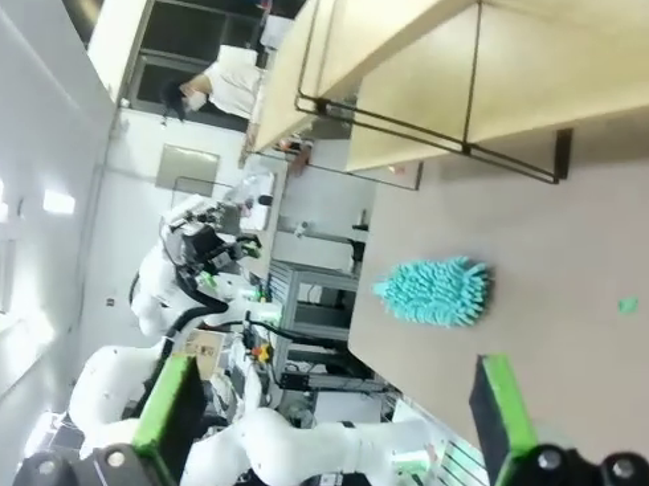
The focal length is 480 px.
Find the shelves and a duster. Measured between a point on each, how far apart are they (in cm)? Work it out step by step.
Shelves: pixel (493, 37), depth: about 48.5 cm
Duster: pixel (433, 290), depth: about 74.3 cm
Offset across the image: about 30.8 cm
Depth offset = 74.3 - 48.5 = 25.8 cm
Straight-line distance = sqrt(offset across the image^2 + depth offset^2) = sqrt(30.8^2 + 25.8^2) = 40.2 cm
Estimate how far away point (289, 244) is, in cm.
317.3
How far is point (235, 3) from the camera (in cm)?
405.5
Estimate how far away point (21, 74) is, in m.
2.320
